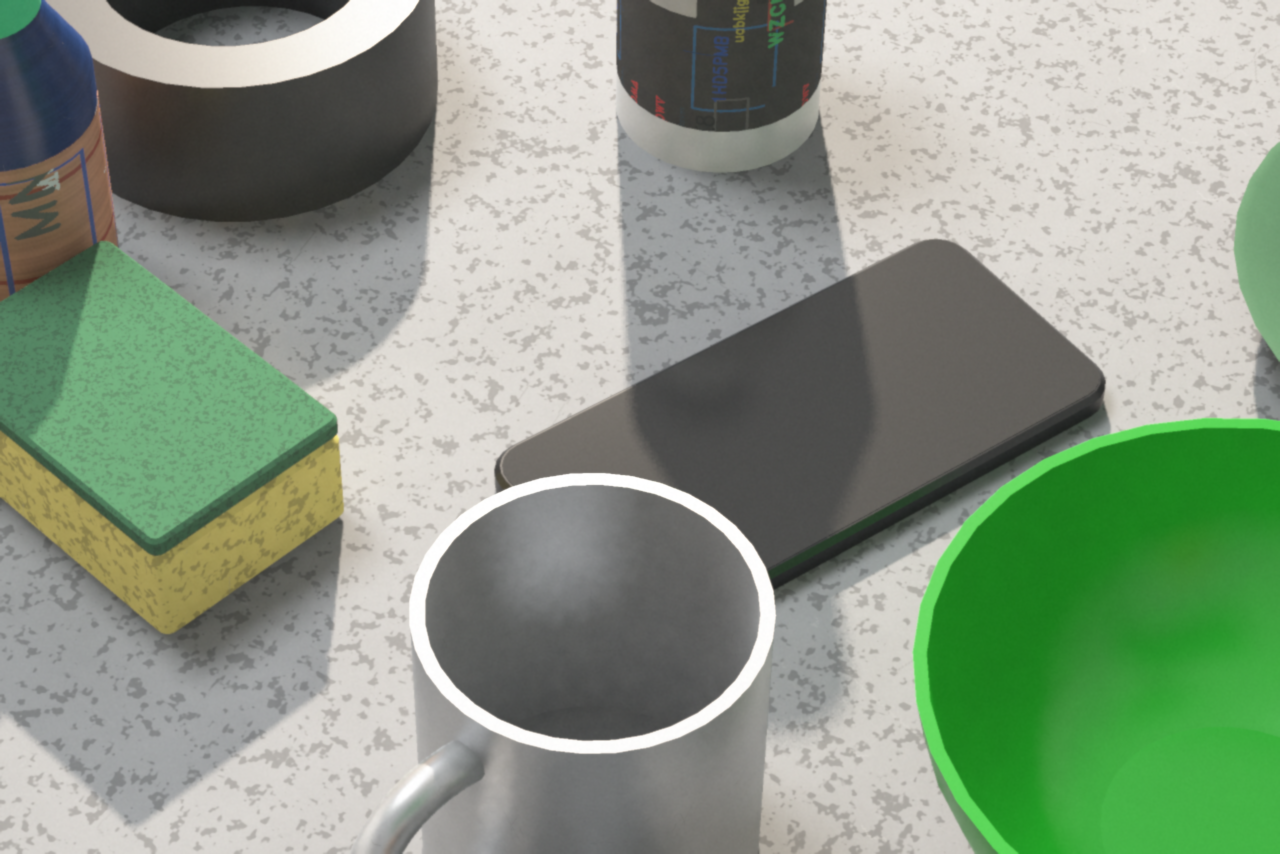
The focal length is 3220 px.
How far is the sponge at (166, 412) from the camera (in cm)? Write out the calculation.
Physical size ≈ 6.6 cm
Endpoints: (56, 543), (231, 336)
Size in pixels = √((231 − 56)² + (543 − 336)²) = 271 px
Depth = focal length × physical size / size in pixels = 3220 × 6.6 / 271 = 78.4 cm
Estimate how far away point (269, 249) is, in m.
0.872
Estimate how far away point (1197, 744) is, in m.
0.755
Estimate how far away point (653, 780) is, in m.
0.663
